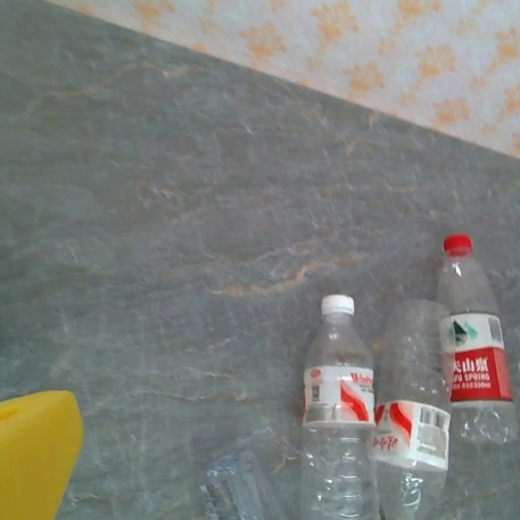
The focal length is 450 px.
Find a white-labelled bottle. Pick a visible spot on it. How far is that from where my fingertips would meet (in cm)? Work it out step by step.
Where the fingertips would meet: pixel (301, 413), depth ≈ 9.4 cm
White-labelled bottle: pixel (481, 397), depth ≈ 43.9 cm
Ahead = object depth - fingertip depth = 43.9 - 9.4 = 34.5 cm
Right of the fingertips ≈ 18.2 cm
Down from the fingertips ≈ 11.3 cm
Distance = sqrt(ahead^2 + right^2 + down^2) = sqrt(34.5^2 + 18.2^2 + 11.3^2) = 40.6 cm
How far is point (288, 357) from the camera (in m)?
0.441
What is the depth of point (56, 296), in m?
0.388
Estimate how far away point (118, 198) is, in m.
0.446
